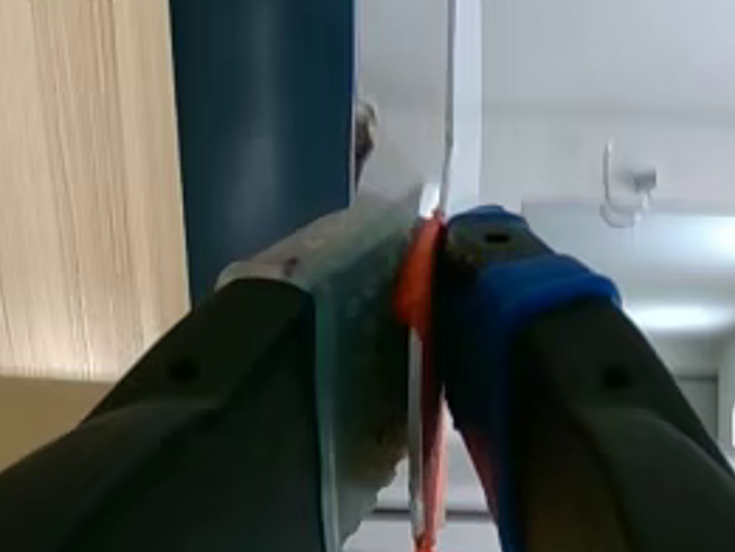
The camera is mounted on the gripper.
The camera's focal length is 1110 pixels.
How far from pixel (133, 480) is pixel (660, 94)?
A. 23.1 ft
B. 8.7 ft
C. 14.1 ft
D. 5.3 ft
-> B.
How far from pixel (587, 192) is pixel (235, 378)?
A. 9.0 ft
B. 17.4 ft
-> A.
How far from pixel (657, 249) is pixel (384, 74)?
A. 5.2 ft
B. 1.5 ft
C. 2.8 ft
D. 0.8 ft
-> C.
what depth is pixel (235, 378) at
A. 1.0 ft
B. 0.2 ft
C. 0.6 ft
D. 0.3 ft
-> D.
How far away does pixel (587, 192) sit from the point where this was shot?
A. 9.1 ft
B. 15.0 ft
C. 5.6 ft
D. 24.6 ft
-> A.
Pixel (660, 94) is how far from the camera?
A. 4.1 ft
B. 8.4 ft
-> B.
